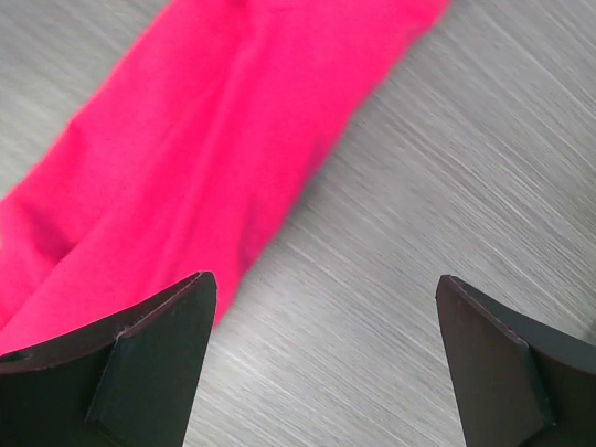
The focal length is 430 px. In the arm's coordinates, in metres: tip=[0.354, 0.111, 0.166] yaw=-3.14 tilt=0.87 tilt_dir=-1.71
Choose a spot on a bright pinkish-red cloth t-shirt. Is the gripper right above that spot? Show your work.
Bright pinkish-red cloth t-shirt: at (177, 173)
Where the gripper would land: (291, 255)
Gap right in the picture ≈ -0.072 m
Gap up in the picture ≈ 0.052 m
Picture right, in the arm's axes = (cos(yaw), sin(yaw)) = (cos(-3.14), sin(-3.14)) = (-1.000, -0.002)
Picture up, in the arm's axes = (-sin(yaw), cos(yaw)) = (0.002, -1.000)
Move = gap right × picture right + gap up × picture up = -0.072 × (-1.000, -0.002) + 0.052 × (0.002, -1.000) = (0.072, -0.052) m
New position = tip + move = (0.354, 0.111) + (0.072, -0.052) = (0.426, 0.059) m
Distance to move = √(0.072² + (-0.052)²) = 0.089 m
Lined up (within 0.02 m)? 0.089 ≥ 0.02, so no
